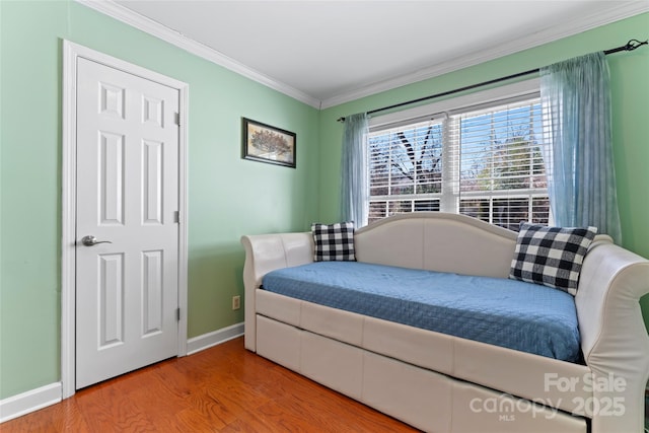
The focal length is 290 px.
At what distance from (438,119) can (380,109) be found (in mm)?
614

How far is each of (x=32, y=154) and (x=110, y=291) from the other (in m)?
0.92

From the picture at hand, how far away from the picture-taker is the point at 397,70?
2.78m

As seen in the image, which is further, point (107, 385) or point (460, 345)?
point (107, 385)

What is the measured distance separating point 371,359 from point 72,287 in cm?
184

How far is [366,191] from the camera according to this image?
3.15m

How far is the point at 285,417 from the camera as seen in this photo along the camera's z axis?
1.58 metres

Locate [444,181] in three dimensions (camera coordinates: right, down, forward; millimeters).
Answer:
(1106, -327, 2686)

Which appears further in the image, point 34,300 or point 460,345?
point 34,300

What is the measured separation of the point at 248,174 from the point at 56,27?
156 centimetres

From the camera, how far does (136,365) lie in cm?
205

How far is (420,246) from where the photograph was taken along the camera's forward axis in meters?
2.49

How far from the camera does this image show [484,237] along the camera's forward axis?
7.27 ft

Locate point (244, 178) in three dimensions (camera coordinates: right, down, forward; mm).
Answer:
(-760, -358, 2785)

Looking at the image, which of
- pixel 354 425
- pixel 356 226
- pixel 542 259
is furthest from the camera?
pixel 356 226

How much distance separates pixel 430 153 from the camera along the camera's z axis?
9.16 ft

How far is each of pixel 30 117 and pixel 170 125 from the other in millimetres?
775

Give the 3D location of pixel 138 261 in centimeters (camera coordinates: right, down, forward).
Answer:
(-132, 32, 206)

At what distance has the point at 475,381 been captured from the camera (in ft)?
4.45

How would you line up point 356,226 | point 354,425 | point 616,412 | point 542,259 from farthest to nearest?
point 356,226
point 542,259
point 354,425
point 616,412

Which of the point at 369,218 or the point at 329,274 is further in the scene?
the point at 369,218

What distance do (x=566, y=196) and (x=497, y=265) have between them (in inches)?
25.4

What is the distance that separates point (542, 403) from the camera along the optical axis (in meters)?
1.21
